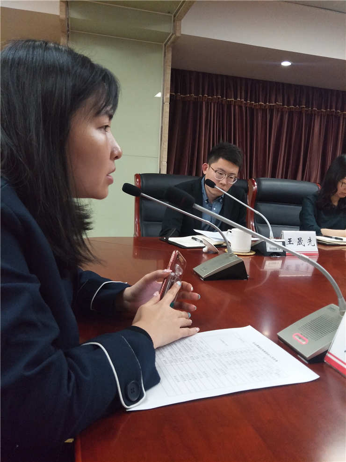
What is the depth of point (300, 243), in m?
1.315
